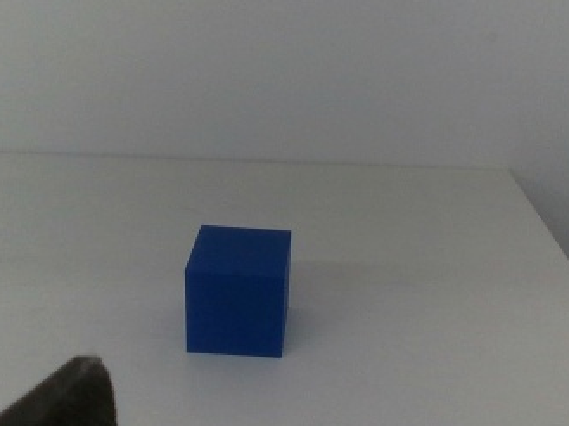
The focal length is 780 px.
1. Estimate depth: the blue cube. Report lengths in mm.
Estimated at 395 millimetres.
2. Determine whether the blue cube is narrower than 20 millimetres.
No
